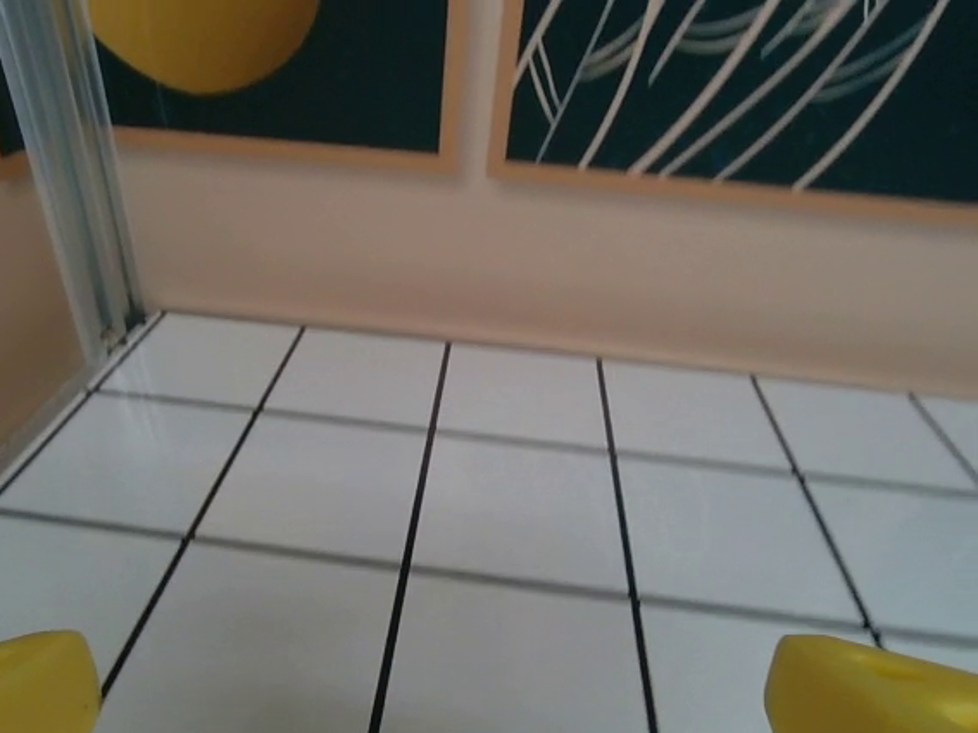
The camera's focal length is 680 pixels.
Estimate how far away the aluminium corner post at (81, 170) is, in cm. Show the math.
Real span ~ 5.2 cm
Opposite edges: (35, 183), (115, 161)
Span in the image = sqrt((115 - 35)**2 + (183 - 161)**2) = 83 px
Distance from the camera = focal length * real span / span in the image = 680 * 5.2 / 83 = 42.6 cm
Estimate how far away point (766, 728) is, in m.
0.25
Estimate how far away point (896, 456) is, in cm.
38.3
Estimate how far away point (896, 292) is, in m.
0.43
